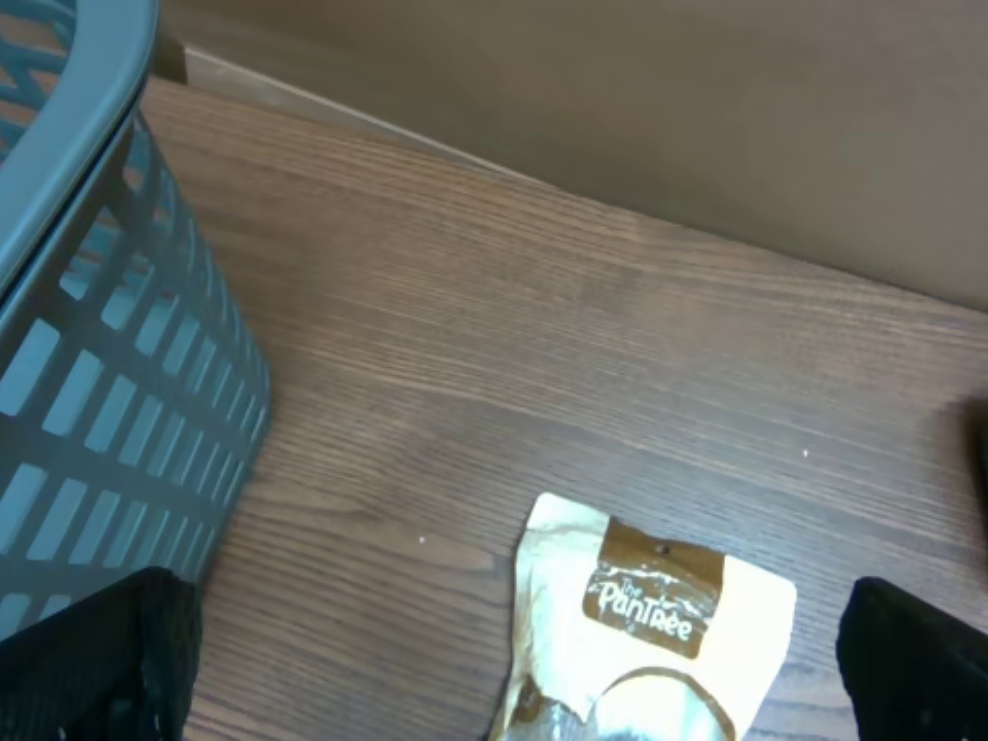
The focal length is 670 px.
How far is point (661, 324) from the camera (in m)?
0.44
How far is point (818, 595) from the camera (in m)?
0.38
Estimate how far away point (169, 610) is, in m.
0.09
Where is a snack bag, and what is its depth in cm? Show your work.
Pixel: (655, 620)
Endpoints: (516, 616), (785, 655)
Apparent size = sqrt((785 - 516)**2 + (655 - 616)**2) = 272 px
Physical size ~ 14.8 cm
Distance from the camera = focal length * physical size / apparent size = 670 * 14.8 / 272 = 36.5 cm
